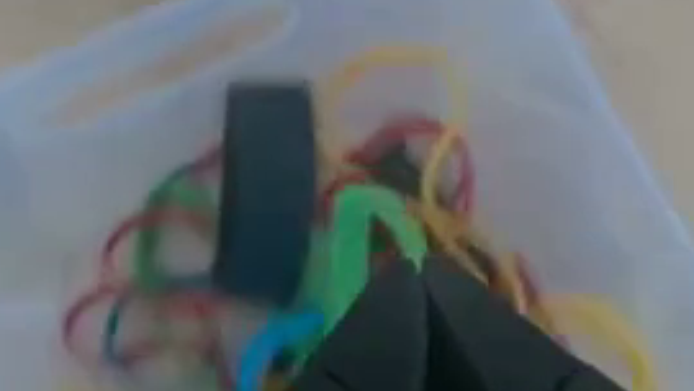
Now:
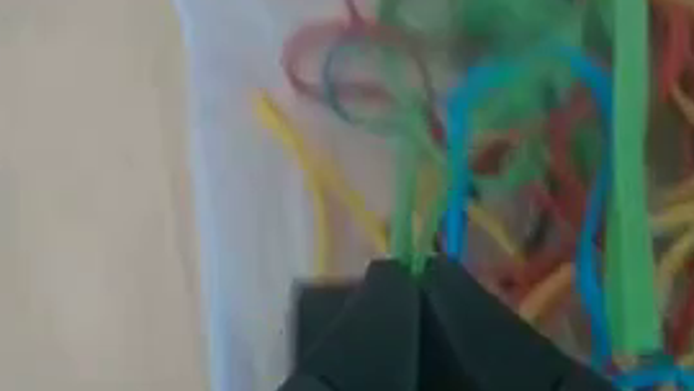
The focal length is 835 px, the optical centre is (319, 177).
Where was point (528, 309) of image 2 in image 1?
out of view
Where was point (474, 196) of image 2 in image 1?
out of view
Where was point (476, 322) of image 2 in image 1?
on the gripper
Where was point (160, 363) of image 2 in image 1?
out of view
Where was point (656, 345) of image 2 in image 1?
out of view
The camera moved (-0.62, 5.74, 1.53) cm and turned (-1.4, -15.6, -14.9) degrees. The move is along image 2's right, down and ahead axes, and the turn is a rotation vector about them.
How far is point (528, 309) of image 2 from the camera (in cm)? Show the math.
Match in image 1: out of view, so can't triangulate
Depth by eye ≈ 16.6 cm
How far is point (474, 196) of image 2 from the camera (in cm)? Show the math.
Match in image 1: out of view, so can't triangulate
Depth by eye ≈ 17.0 cm
